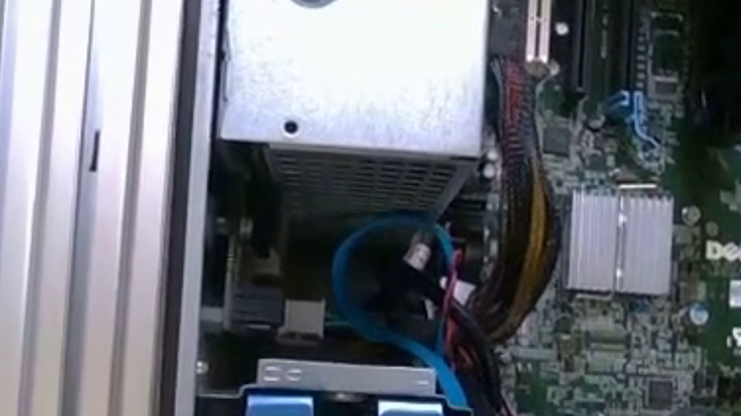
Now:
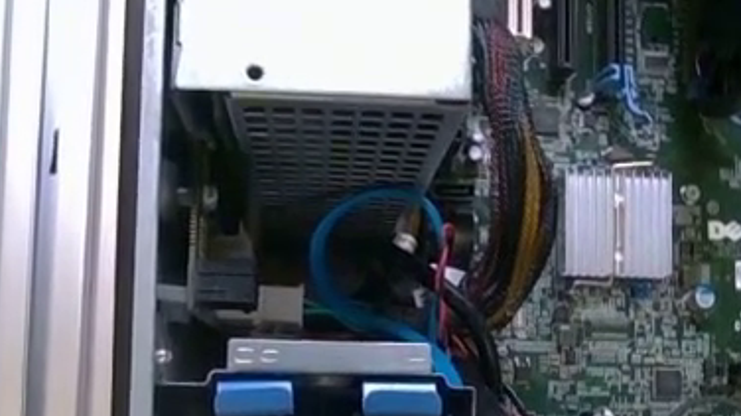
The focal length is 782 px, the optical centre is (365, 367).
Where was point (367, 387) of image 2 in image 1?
[381, 406]
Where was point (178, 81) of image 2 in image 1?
[223, 133]
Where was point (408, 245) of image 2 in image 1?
[420, 262]
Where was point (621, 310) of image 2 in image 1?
[619, 323]
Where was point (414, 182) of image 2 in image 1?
[429, 211]
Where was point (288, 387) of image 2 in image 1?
[310, 402]
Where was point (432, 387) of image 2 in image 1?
[438, 407]
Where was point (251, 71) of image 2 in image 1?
[287, 126]
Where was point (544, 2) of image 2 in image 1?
[562, 29]
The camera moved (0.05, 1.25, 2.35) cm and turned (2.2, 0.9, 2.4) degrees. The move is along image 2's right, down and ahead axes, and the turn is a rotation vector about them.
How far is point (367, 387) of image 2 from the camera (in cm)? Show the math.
Match in image 1: (381, 406)
Lens distortion: small
Corrected for the turn = (381, 406) rotated by (-2.2, -0.9, -2.4) degrees = (371, 436)
Shift in y = 436 − 387 = 49 px
Pixels from centre = 436 − 367 = 69 px
Depth = (focal length × move down − pixels from centre × move ahead) / shift = (782 × 1.25 − 69 × 2.35) / 49 = (977.5 − 162.15) / 49 = 815.35 / 49 = 16.6 cm
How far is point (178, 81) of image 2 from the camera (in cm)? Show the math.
Match in image 1: (223, 133)
Lens distortion: small
Corrected for the turn = (223, 133) rotated by (-2.2, -0.9, -2.4) degrees = (203, 171)
Shift in y = 171 − 81 = 90 px
Pixels from centre = 171 − 367 = -196 px
Depth = (focal length × move down − pixels from centre × move ahead) / shift = (782 × 1.25 − (-196) × 2.35) / 90 = (977.5 − (-460.6)) / 90 = 1438.1 / 90 = 16.0 cm
